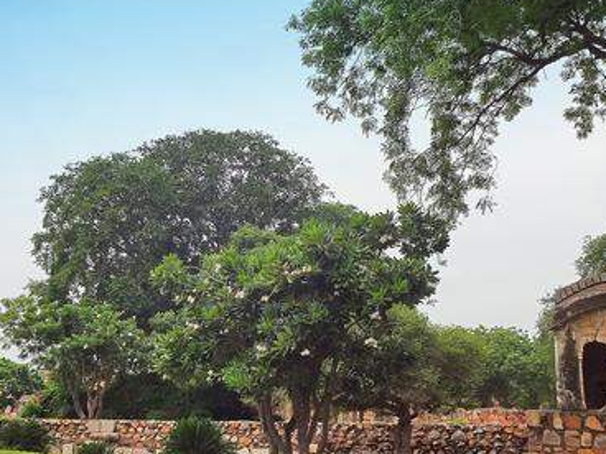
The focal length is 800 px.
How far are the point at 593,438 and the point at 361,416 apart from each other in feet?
54.1

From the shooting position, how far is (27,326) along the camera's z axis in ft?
100

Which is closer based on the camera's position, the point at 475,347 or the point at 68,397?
the point at 475,347

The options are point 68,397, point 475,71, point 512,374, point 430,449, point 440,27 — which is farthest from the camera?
point 512,374

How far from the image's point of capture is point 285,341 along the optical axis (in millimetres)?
12171

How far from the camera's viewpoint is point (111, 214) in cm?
3731

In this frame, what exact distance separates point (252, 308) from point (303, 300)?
89 centimetres

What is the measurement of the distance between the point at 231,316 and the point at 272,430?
216 centimetres

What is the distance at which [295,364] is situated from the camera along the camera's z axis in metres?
13.1

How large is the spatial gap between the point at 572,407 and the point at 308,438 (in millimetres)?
4172

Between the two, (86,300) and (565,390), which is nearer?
(565,390)

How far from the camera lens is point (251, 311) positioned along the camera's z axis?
1318 centimetres

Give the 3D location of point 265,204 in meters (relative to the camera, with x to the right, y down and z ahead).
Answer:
(-1.93, -1.15, 41.32)

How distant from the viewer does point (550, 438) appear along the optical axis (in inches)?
447

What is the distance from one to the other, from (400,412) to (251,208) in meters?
23.7

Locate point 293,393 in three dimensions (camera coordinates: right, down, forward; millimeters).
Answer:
(-163, 2817, 13590)

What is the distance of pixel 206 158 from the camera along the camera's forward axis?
42481 millimetres

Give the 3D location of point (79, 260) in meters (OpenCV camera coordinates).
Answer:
(-10.49, 1.59, 36.99)

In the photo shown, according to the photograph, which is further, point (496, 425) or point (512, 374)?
point (512, 374)

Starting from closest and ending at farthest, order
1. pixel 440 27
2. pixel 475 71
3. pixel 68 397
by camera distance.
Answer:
pixel 440 27 < pixel 475 71 < pixel 68 397

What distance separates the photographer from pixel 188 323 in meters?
13.5

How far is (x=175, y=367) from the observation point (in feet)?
45.1

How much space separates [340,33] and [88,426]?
18.2 meters
